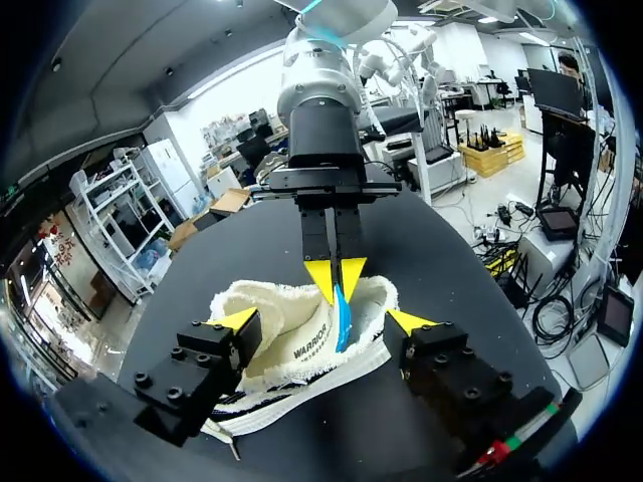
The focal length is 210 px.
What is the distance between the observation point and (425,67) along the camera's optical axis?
1049 millimetres

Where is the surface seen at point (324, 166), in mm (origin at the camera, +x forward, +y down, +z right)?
(172, -58, 0)

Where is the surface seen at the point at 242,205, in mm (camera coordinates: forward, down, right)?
(1383, -209, -559)

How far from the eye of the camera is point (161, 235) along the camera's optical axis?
2726 millimetres

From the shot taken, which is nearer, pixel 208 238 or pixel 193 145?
pixel 208 238

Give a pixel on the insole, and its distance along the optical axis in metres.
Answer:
[342,319], 0.147 metres

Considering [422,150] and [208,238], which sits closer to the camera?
[208,238]

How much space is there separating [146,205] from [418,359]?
406.8 cm

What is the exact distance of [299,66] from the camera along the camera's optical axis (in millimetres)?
175

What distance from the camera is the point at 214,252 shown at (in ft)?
1.554

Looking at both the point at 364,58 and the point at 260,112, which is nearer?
the point at 364,58

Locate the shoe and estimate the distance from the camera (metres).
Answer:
[292,336], 0.171 metres

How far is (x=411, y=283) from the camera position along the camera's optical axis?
21.5 centimetres

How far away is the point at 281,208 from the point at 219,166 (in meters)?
3.988

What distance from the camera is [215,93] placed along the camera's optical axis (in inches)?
136.73

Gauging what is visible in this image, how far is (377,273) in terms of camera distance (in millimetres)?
246

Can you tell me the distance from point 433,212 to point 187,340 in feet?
1.076

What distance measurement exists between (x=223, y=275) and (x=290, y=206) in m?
0.227

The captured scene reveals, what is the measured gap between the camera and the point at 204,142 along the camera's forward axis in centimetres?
405.8
